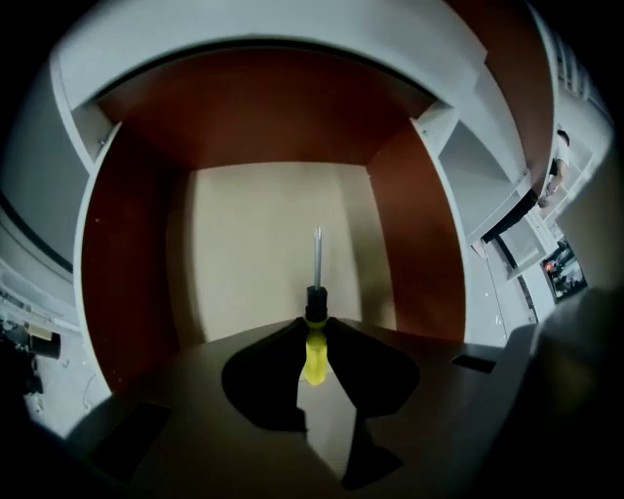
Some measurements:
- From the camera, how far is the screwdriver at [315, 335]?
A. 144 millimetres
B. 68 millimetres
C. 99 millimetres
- C. 99 millimetres
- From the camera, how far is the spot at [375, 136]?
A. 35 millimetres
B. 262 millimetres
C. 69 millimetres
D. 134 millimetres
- D. 134 millimetres
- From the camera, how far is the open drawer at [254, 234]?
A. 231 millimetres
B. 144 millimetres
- B. 144 millimetres
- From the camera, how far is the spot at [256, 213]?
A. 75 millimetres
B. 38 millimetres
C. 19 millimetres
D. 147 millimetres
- D. 147 millimetres
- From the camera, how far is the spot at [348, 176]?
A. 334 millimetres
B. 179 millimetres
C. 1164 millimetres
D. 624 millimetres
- B. 179 millimetres
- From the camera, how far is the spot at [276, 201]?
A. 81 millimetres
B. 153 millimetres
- B. 153 millimetres
